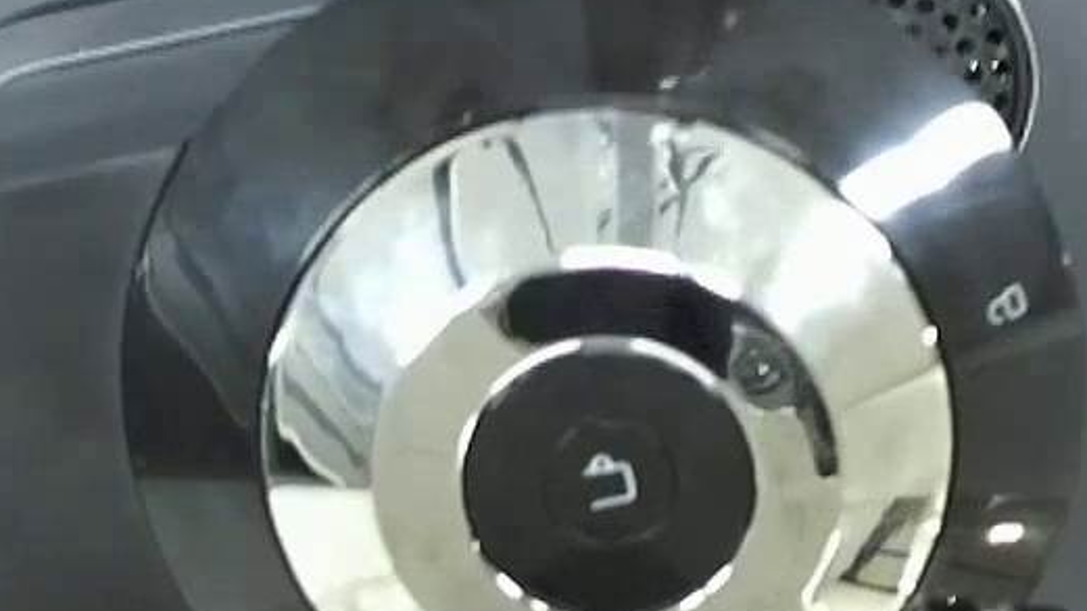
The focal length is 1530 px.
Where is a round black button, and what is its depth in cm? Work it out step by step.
Pixel: (606, 459)
Edges: (464, 484), (754, 484)
Size in pixels = 754 - 464 = 290 px
True size ~ 3.9 cm
Distance = focal length * true size / size in pixels = 1530 * 3.9 / 290 = 20.6 cm
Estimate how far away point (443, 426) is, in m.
0.20
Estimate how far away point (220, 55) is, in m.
0.46
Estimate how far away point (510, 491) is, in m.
0.21
